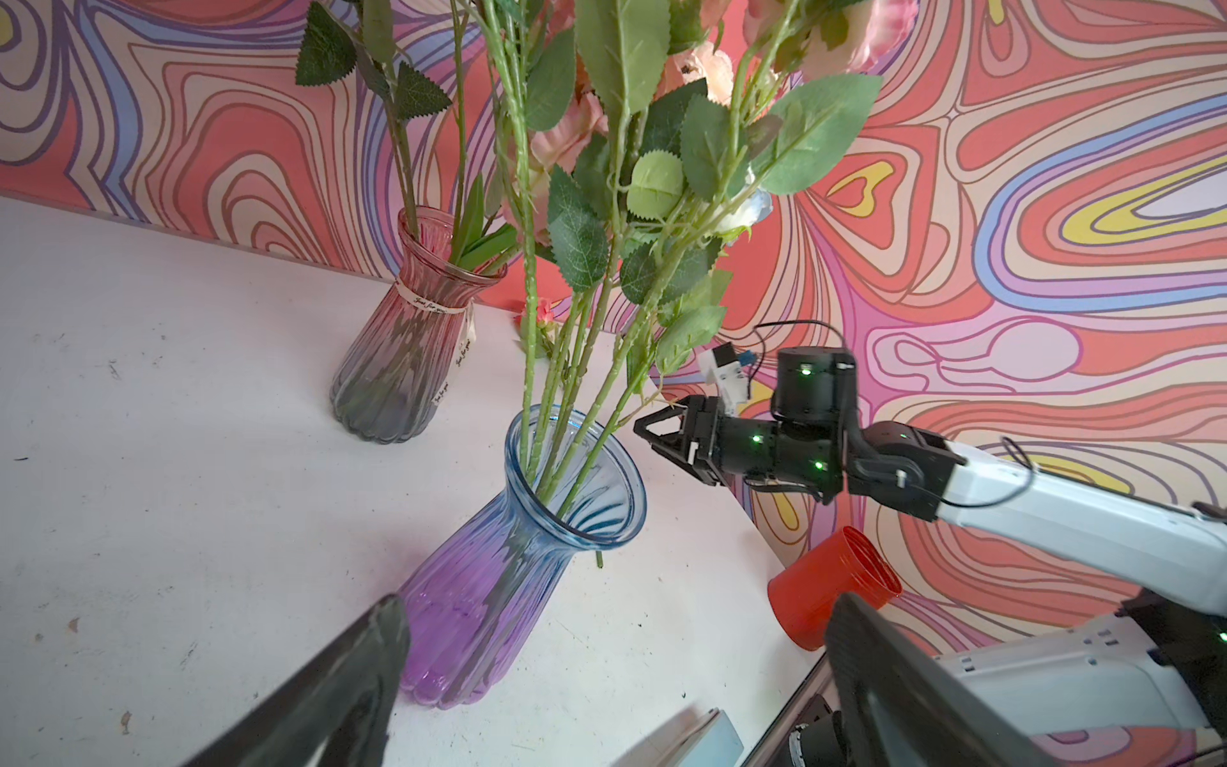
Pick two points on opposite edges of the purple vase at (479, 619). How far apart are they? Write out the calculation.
Physical size: about 18.9 cm
Opposite edges: (423, 704), (574, 479)
Size in the image = sqrt((574 - 423)^2 + (704 - 479)^2) = 271 px
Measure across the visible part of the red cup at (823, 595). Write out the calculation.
Physical size: about 18.0 cm
Opposite edges: (781, 626), (879, 554)
Size in the image = sqrt((879 - 781)^2 + (626 - 554)^2) = 122 px
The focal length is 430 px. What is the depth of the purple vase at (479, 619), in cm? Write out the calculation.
Distance = focal length * physical size / size in the image = 430 * 18.9 / 271 = 30.0 cm
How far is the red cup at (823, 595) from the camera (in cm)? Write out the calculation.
Distance = focal length * physical size / size in the image = 430 * 18.0 / 122 = 63.4 cm
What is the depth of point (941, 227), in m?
0.693
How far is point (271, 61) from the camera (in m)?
0.468
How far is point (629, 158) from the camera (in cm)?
18.6
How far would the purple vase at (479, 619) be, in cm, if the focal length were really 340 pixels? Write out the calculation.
Distance = focal length * physical size / size in the image = 340 * 18.9 / 271 = 23.7 cm
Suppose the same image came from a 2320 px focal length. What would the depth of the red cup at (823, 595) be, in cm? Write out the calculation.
Distance = focal length * physical size / size in the image = 2320 * 18.0 / 122 = 342.3 cm
